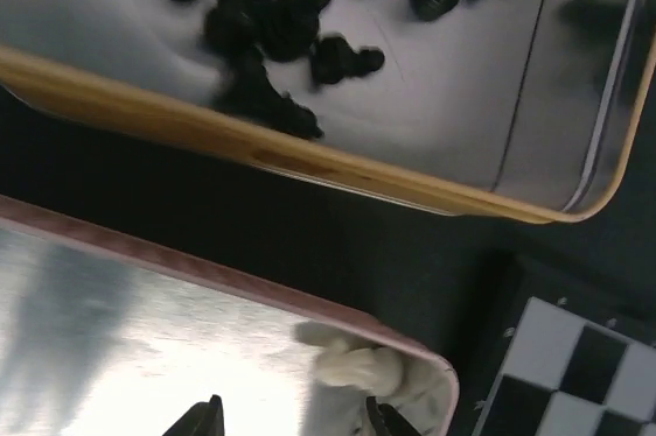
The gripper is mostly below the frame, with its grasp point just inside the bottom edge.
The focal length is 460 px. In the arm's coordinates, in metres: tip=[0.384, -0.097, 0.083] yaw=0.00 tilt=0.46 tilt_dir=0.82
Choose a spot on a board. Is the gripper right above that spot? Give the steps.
Board: pixel (569, 417)
Spot straight below the gripper: (231, 339)
Offset right in the picture: about 0.146 m
Offset up in the picture: about -0.043 m
Picture right, in the arm's axes = (cos(yaw), sin(yaw)) = (cos(0.00), sin(0.00)) = (1.000, 0.000)
Picture up, in the arm's axes = (-sin(yaw), cos(yaw)) = (0.000, 1.000)
Move = offset right * picture right + offset up * picture up = 0.146 * (1.000, 0.000) + (-0.043) * (0.000, 1.000) = (0.146, -0.043) m
New position = tip + move = (0.384, -0.097) + (0.146, -0.043) = (0.530, -0.140) m
Length of the move = sqrt(0.146^2 + (-0.043)^2) = 0.152 m
Lined up (within 0.02 m)? 0.152 >= 0.02, so no
